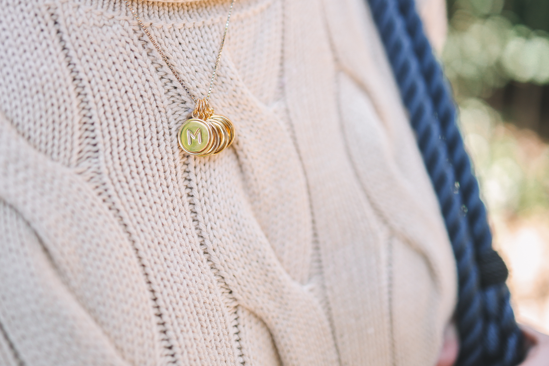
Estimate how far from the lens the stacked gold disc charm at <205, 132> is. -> The stacked gold disc charm at <205, 132> appears at a camera distance of 28.2 centimeters.
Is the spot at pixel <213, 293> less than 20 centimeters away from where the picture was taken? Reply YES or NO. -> NO.
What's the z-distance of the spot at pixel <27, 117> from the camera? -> From where the picture was taken, the spot at pixel <27, 117> is about 26.8 centimeters away.
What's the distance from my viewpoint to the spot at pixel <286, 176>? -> Along the camera's viewing axis, the spot at pixel <286, 176> is 31.5 centimeters out.
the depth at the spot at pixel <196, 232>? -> From where the picture was taken, the spot at pixel <196, 232> is about 28.7 centimeters away.
